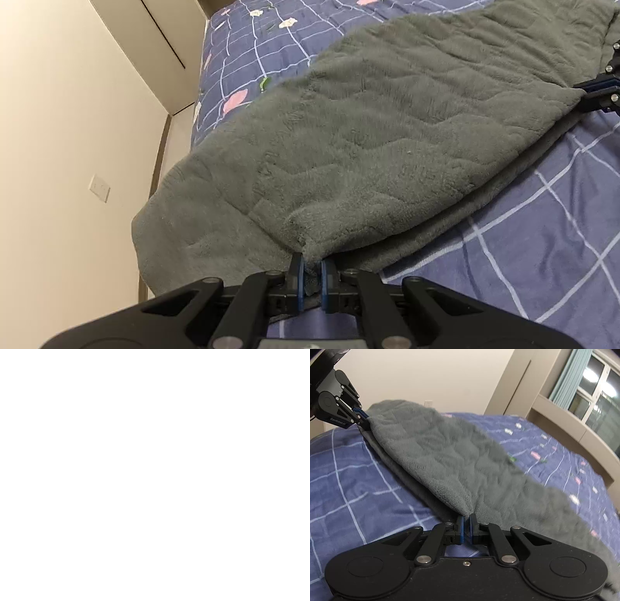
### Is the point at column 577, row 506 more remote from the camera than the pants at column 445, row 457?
yep

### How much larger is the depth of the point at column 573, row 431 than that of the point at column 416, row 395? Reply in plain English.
The additional distance from the camera to the point at column 573, row 431, beyond the point at column 416, row 395, is 22.8 cm.

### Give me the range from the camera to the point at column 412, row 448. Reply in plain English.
The distance from the camera to the point at column 412, row 448 is 21.9 cm.

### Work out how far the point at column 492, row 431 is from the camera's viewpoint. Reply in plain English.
In camera coordinates, the point at column 492, row 431 has a depth of 50.5 cm.

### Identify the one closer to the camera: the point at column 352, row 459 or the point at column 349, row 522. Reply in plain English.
Between the point at column 352, row 459 and the point at column 349, row 522, the one that comes first in depth is the point at column 349, row 522.

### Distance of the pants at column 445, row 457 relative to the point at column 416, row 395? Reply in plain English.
distance from the point at column 416, row 395 to the pants at column 445, row 457 is roughly 110.8 cm

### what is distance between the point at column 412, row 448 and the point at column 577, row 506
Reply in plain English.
A string stretched from the point at column 412, row 448 to the point at column 577, row 506 would measure 48.4 cm.

